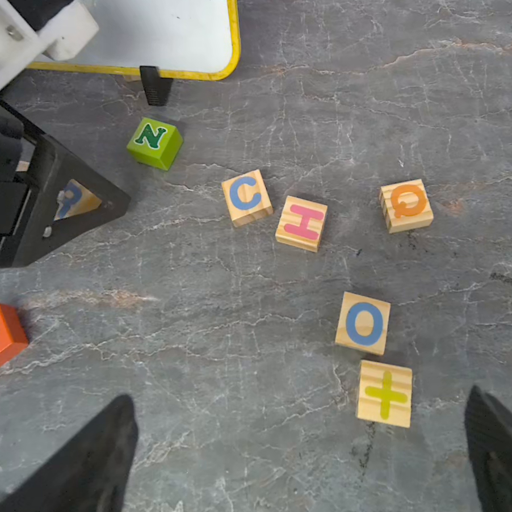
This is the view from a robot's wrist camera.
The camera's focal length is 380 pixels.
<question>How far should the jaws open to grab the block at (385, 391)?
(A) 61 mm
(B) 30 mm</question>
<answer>B</answer>
